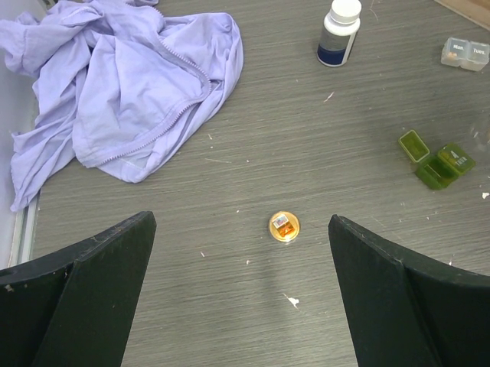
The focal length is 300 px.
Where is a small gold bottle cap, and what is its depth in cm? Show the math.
Location: (283, 223)
Opposite edges: (269, 226), (299, 226)
Apparent size = 299 - 269 = 30 px
Real size ≈ 3.7 cm
Distance = focal length * real size / apparent size = 300 * 3.7 / 30 = 37.0 cm
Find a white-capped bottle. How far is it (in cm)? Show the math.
Location: (341, 22)
Opposite edges: (323, 28), (355, 35)
Apparent size = sqrt((355 - 323)^2 + (35 - 28)^2) = 33 px
Real size ≈ 4.5 cm
Distance = focal length * real size / apparent size = 300 * 4.5 / 33 = 40.9 cm
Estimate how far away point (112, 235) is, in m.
0.107
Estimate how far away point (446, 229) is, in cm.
36.4
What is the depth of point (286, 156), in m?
0.411
